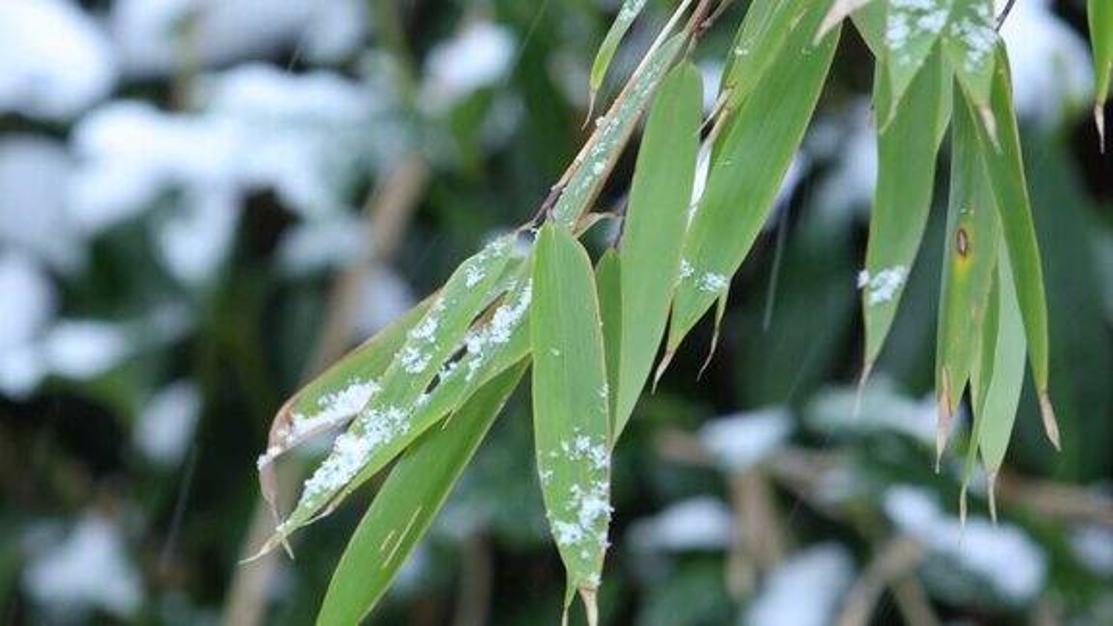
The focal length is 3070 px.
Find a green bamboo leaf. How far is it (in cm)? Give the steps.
Position in the image: (1019, 227)
Opposite edges: (999, 45), (1057, 447)
Size in pixels = √((1057 - 999)² + (447 - 45)²) = 406 px
Actual size ≈ 12.0 cm
Depth = focal length · actual size / size in pixels = 3070 · 12.0 / 406 = 90.7 cm
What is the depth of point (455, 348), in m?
0.92
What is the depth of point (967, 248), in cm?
90.9
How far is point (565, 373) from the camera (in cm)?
91.2
